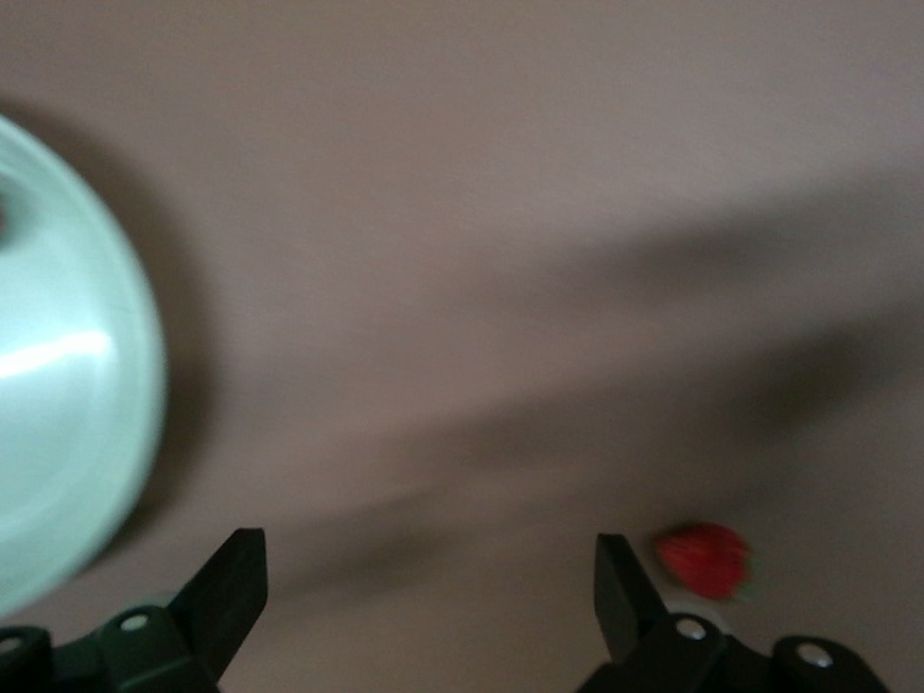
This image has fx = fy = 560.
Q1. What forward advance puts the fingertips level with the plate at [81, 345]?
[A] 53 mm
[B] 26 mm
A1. A

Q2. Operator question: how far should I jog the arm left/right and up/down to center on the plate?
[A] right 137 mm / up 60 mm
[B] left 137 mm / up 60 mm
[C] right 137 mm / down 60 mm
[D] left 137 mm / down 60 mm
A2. B

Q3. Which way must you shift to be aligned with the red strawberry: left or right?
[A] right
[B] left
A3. A

